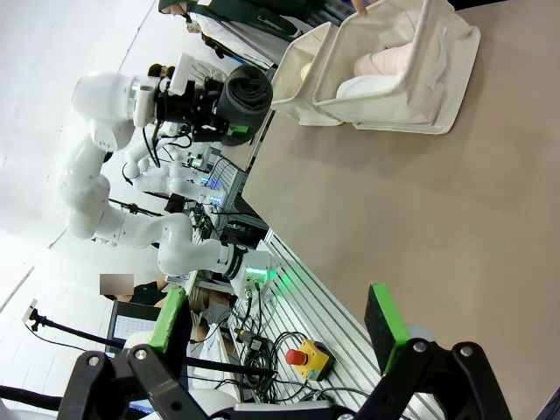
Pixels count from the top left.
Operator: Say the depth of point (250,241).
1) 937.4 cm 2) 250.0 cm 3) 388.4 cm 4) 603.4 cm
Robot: 2
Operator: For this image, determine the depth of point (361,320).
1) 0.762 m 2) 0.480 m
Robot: 2
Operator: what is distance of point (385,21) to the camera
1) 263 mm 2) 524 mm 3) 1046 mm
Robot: 2
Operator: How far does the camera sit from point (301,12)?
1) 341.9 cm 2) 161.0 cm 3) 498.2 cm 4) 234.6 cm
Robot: 2
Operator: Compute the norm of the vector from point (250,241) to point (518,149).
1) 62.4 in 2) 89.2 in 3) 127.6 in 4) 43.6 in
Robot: 2
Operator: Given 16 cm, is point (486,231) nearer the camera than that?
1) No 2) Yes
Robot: 1
